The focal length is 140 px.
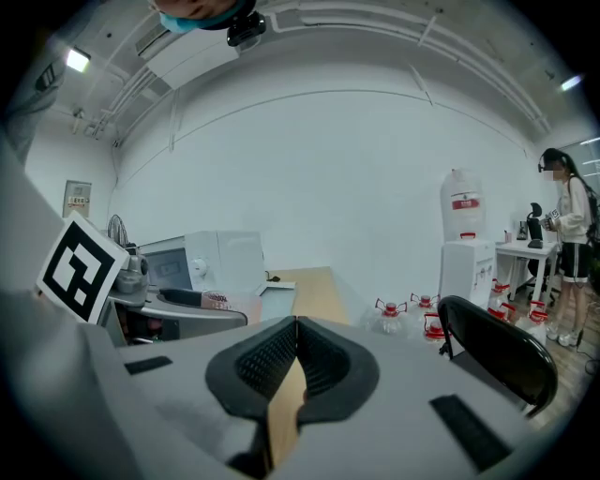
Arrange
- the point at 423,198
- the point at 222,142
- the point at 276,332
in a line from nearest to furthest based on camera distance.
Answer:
the point at 276,332
the point at 423,198
the point at 222,142

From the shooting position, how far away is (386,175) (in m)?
0.818

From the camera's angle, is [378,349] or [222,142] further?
[222,142]

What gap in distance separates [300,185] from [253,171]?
1.187 feet

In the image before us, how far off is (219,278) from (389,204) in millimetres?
1002

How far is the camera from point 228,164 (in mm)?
940

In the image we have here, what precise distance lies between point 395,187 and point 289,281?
35.71 inches

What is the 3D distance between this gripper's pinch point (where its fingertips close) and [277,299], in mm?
401

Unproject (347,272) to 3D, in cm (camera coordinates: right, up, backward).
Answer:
(30.8, -18.4, -88.9)

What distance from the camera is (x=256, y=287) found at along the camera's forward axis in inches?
19.07

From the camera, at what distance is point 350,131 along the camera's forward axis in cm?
82.4

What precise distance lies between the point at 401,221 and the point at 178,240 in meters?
1.143

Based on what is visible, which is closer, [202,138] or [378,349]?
[378,349]

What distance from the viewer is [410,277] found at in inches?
33.05

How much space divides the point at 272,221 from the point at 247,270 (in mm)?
551

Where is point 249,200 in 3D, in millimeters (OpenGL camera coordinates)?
(-351, 308, -937)

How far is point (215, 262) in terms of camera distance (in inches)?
11.39

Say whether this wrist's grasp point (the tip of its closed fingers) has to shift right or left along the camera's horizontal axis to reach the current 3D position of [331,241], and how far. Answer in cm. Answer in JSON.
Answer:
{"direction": "right", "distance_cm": 20.7}

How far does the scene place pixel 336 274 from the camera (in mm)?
897

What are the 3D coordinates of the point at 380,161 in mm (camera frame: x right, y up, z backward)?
(549, 566, -816)

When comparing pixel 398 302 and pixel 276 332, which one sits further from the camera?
pixel 398 302

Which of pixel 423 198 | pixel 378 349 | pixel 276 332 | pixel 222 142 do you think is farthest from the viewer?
pixel 222 142

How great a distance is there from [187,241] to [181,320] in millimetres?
269

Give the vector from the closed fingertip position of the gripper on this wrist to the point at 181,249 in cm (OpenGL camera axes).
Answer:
(-32.3, 3.7, -22.1)

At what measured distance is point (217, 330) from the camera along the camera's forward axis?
4.34 inches

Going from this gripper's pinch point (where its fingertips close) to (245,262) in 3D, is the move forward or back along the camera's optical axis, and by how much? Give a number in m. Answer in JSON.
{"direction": "forward", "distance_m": 0.311}

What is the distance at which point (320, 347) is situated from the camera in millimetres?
72
